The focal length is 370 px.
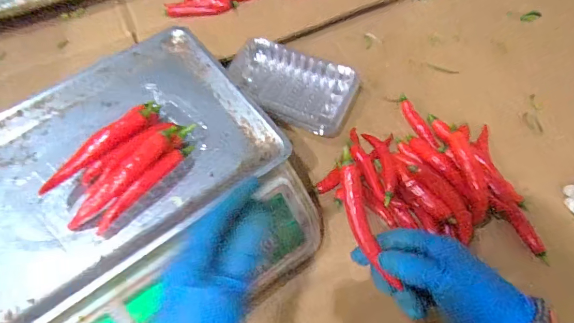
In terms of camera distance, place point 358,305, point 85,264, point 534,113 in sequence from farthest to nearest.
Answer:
point 534,113 > point 358,305 > point 85,264

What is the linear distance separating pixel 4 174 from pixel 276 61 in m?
0.377

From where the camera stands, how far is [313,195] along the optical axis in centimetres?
47.9

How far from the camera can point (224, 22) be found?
633 millimetres

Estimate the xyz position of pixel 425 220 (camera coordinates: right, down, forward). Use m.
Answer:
(0.168, 0.071, 0.449)

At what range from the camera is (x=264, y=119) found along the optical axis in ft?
1.331

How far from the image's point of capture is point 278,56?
576mm

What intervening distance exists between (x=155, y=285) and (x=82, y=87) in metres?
0.248

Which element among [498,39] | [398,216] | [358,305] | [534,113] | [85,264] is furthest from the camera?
[498,39]

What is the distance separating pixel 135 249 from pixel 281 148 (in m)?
0.173

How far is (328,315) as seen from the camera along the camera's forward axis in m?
0.416

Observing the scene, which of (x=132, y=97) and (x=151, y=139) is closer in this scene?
(x=151, y=139)

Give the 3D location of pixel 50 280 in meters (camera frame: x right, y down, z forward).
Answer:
(-0.218, 0.109, 0.341)

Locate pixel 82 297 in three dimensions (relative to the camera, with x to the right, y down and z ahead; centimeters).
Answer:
(-18.2, 12.1, 33.1)

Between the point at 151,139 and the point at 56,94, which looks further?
the point at 56,94

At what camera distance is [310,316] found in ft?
1.374

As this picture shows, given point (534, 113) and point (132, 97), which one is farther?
point (534, 113)

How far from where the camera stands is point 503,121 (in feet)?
1.742

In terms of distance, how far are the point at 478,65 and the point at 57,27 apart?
2.310ft

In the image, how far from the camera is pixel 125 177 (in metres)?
0.361

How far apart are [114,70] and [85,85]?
0.123 feet

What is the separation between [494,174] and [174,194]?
0.386 m

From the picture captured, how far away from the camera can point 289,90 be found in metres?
0.556
